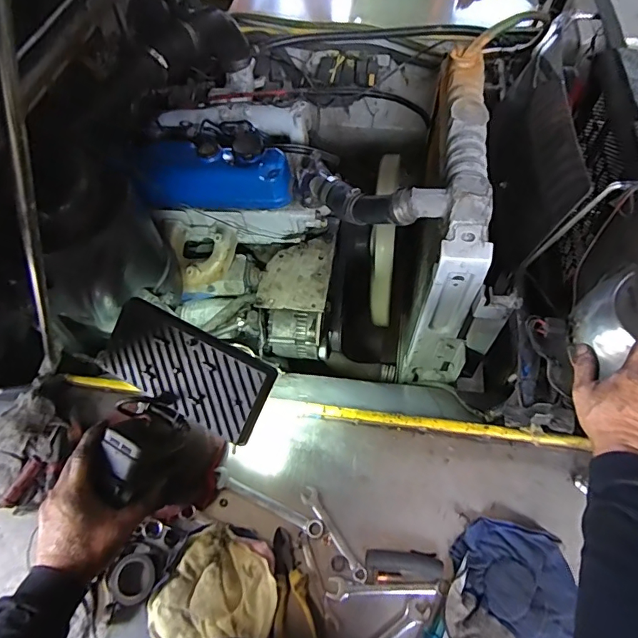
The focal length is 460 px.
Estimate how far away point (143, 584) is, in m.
0.566
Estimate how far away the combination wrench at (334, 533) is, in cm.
58.5
